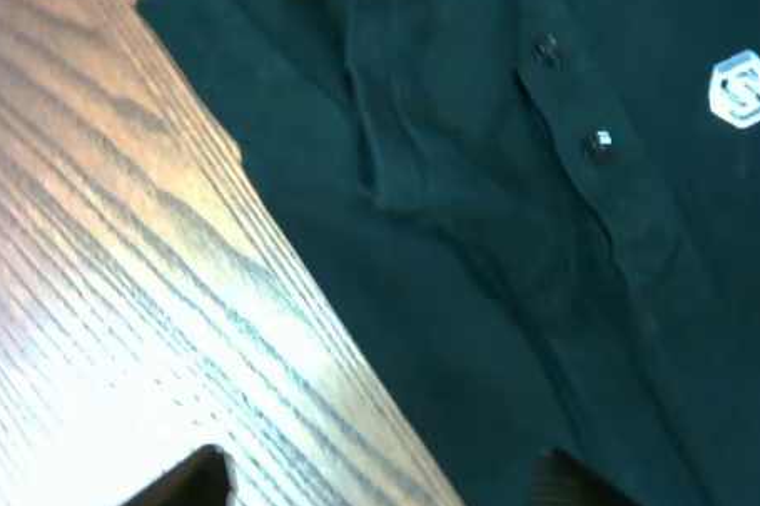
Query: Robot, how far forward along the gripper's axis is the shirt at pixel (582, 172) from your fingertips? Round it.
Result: The shirt at pixel (582, 172) lies ahead of the gripper tips, along the gripper axis, by 12 centimeters.
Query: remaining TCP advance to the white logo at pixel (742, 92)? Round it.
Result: The approach-axis offset between the TCP and the white logo at pixel (742, 92) is 13 centimeters.
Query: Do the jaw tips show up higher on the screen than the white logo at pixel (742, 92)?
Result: No.
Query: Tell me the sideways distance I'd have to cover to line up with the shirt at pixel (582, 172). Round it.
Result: Taken left-right from the claw, the shirt at pixel (582, 172) is located 7 centimeters right.
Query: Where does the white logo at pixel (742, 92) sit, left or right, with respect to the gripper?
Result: Compared with the jaws, the white logo at pixel (742, 92) is off to the right.
